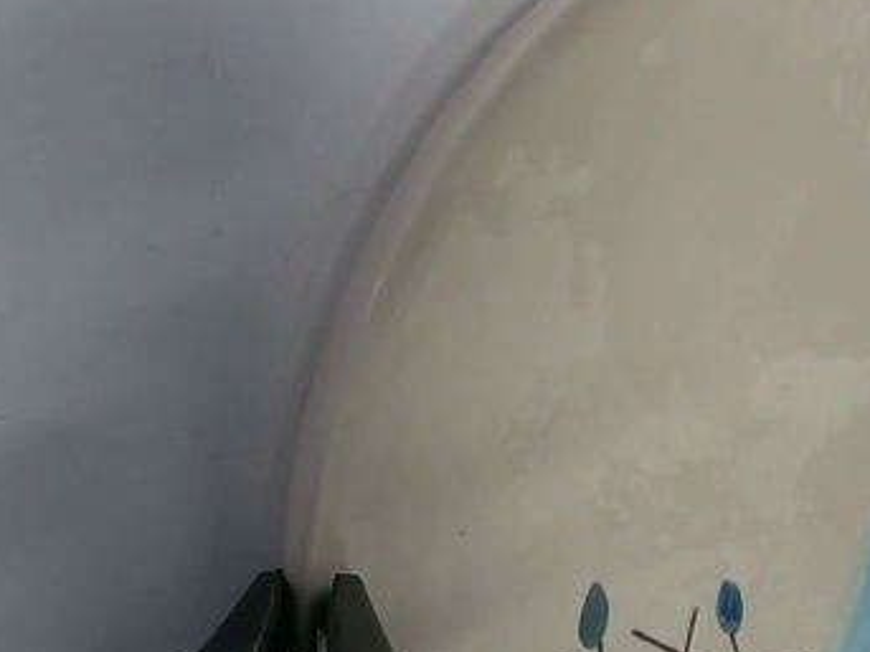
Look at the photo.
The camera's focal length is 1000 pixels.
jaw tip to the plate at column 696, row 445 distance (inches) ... 3
